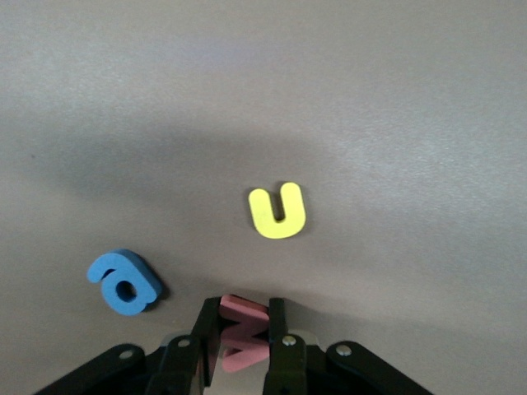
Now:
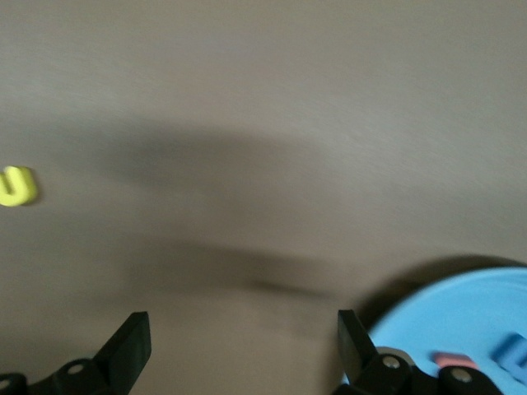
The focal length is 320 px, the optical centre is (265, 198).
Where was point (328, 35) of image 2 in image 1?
out of view
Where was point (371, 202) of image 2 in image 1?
out of view
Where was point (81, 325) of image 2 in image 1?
out of view
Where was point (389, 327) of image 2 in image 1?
out of view
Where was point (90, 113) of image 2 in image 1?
[409, 115]
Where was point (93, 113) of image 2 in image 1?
[412, 117]
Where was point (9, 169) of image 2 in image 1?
[284, 185]
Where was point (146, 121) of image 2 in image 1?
[489, 134]
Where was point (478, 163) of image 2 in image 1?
out of view
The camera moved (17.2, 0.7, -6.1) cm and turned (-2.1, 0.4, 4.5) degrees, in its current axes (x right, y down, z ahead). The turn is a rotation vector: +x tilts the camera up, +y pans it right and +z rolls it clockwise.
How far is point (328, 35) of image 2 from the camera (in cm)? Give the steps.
Match in image 1: out of view, so can't triangulate
Depth by eye ≈ 19.0 cm
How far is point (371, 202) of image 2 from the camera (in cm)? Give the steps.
Match in image 1: out of view, so can't triangulate
Depth by eye ≈ 20.4 cm
